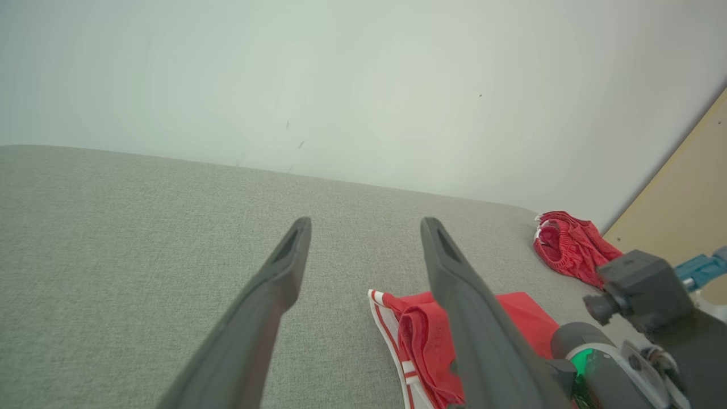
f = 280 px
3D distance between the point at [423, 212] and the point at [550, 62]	19.6 inches
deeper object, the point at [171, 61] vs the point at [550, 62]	The point at [550, 62]
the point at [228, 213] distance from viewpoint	12.3 inches
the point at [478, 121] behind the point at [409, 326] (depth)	16.7 inches
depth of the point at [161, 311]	8.1 inches
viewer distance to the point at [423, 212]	17.7 inches
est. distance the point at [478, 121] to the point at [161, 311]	26.7 inches
